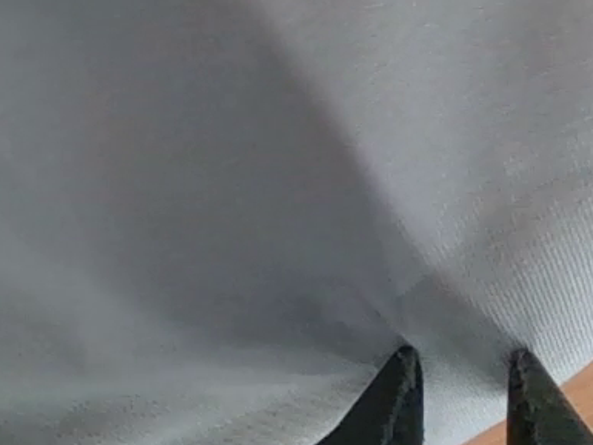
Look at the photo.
the beige fabric at [164, 22] observed depth (m): 0.128
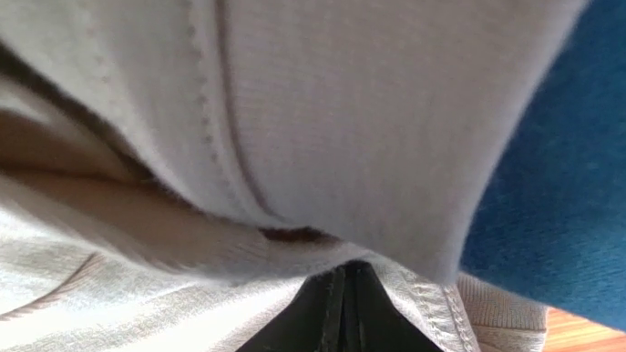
the surface at [220, 160] observed depth (m): 0.087
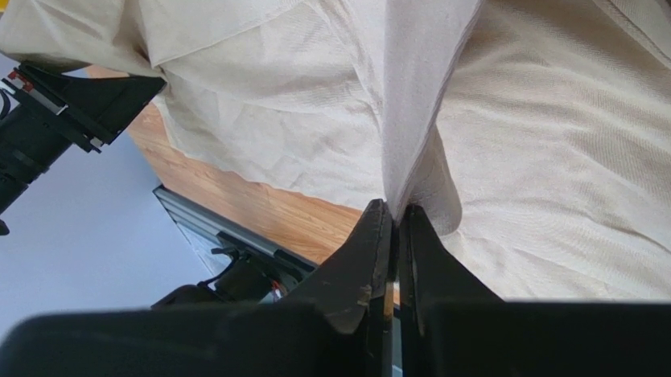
the surface at [174, 250] observed depth (m): 1.047
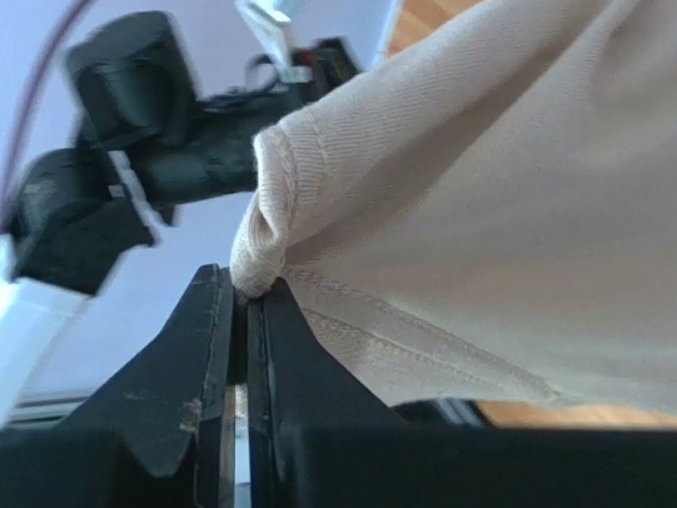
the surface at [165, 403] observed depth (m): 0.081
